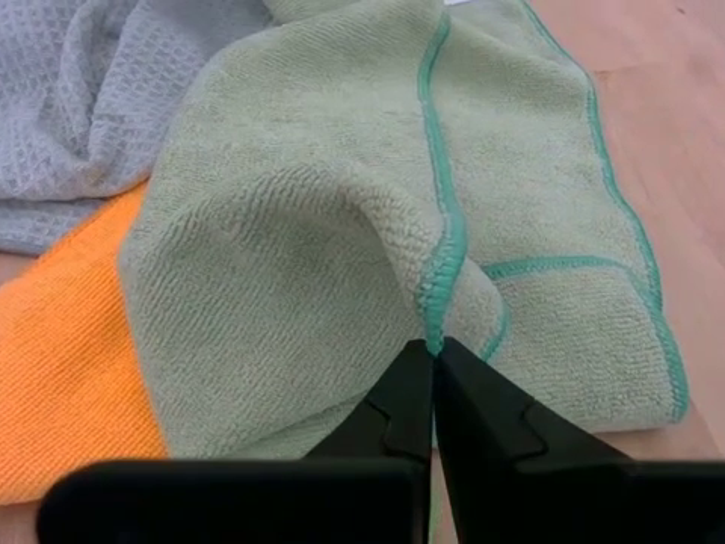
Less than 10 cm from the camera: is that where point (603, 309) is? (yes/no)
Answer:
No.
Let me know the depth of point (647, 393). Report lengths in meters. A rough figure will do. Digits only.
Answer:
0.17
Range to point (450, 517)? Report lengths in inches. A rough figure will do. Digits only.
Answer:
7
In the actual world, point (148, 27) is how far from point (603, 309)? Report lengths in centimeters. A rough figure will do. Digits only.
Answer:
27
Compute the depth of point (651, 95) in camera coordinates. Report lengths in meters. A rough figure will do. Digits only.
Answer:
0.28
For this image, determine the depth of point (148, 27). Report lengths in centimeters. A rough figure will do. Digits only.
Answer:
27
